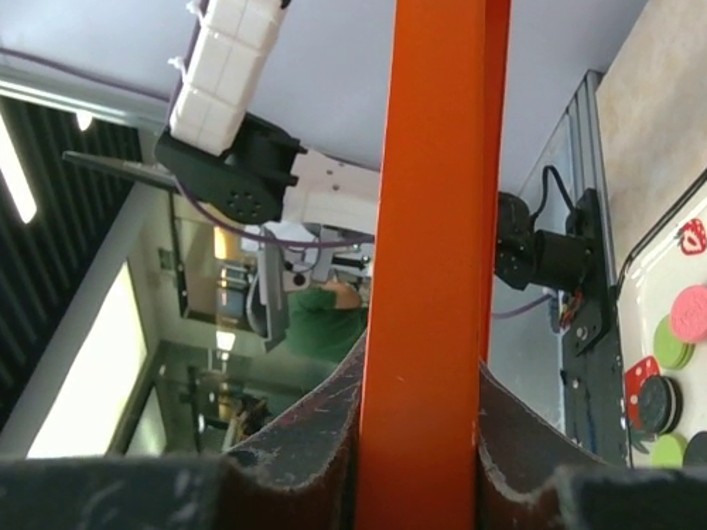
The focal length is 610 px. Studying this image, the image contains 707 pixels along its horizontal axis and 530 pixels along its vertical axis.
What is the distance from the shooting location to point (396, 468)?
72 mm

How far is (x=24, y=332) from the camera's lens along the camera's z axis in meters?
3.901

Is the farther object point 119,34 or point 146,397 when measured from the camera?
point 146,397

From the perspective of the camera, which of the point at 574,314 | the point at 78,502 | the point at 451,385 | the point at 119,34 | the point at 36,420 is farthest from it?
the point at 36,420

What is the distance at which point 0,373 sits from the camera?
3805 millimetres

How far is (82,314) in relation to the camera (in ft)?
13.252

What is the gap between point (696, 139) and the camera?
1.620 feet

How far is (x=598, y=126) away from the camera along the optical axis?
739 millimetres

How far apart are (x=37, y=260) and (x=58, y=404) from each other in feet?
2.850

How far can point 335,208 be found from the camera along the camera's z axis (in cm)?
62.9

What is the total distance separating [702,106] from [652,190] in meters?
0.093

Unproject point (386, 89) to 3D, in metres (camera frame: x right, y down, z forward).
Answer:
(0.052, -0.260, 0.903)

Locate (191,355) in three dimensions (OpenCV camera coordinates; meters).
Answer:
(-1.022, 0.581, 4.120)

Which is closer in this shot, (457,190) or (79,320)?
(457,190)

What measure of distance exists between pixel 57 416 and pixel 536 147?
3.762 metres

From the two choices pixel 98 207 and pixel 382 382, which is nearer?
pixel 382 382

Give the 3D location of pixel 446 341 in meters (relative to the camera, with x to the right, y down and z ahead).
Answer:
(0.013, 0.010, 0.083)

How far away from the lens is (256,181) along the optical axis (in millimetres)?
596

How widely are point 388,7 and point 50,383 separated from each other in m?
3.760

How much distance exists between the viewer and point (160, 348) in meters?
4.124

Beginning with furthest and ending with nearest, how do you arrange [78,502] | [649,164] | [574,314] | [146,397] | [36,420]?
[146,397] → [36,420] → [574,314] → [649,164] → [78,502]

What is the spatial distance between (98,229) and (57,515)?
15.136 feet

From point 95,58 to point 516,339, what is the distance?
76.2cm
